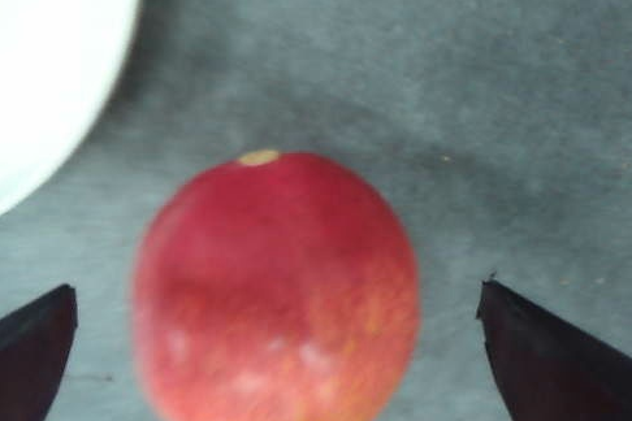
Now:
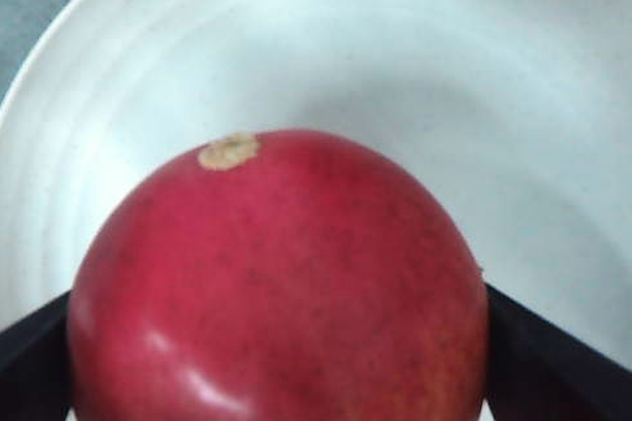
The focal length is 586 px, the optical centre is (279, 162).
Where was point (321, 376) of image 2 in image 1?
moved
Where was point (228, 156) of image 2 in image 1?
moved
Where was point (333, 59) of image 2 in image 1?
out of view
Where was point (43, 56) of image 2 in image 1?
out of view
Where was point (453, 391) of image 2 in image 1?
on the gripper
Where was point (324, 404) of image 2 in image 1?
moved
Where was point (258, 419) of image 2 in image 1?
moved
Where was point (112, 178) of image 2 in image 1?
out of view
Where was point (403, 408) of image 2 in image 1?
moved
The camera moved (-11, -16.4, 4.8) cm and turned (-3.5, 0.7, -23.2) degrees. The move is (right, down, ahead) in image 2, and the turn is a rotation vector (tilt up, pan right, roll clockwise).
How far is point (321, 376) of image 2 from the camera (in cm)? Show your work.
Same point in image 1: it moved, so can't triangulate
Estimated depth ≈ 7.8 cm
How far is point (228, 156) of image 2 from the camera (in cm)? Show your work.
Same point in image 1: it moved, so can't triangulate
Estimated depth ≈ 9.8 cm
